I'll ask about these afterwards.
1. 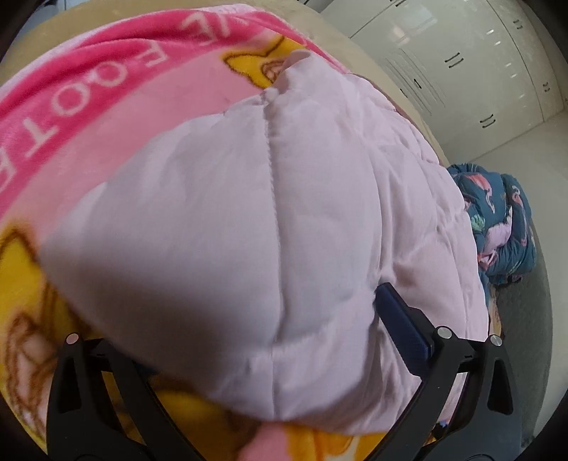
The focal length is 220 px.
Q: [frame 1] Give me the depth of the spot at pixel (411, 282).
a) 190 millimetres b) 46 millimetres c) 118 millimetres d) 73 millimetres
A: c
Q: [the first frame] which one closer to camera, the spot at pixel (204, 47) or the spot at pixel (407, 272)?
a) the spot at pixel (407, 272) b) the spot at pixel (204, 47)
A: a
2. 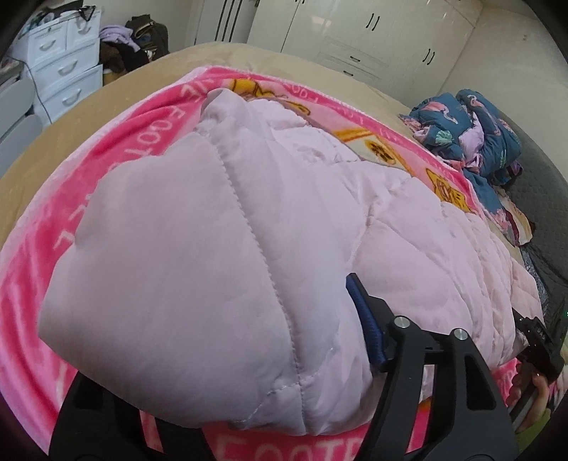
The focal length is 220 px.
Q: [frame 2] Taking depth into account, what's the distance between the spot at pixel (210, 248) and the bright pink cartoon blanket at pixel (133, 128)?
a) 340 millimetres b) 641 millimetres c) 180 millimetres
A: a
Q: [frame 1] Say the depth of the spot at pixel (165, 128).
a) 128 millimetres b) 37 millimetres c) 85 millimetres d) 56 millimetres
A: a
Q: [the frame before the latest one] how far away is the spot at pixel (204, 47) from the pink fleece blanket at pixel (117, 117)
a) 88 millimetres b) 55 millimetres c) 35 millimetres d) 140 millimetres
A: d
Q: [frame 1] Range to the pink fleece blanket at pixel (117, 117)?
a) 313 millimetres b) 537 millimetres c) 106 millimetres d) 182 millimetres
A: c
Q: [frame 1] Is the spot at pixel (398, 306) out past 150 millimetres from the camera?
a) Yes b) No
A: b
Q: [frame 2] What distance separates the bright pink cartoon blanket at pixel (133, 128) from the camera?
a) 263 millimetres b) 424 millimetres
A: a
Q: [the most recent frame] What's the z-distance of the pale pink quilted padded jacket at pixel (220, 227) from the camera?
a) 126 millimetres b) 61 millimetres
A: b
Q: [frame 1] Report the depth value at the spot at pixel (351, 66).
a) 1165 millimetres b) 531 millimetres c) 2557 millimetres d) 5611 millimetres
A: b
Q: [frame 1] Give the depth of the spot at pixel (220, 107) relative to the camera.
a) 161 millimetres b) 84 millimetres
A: a
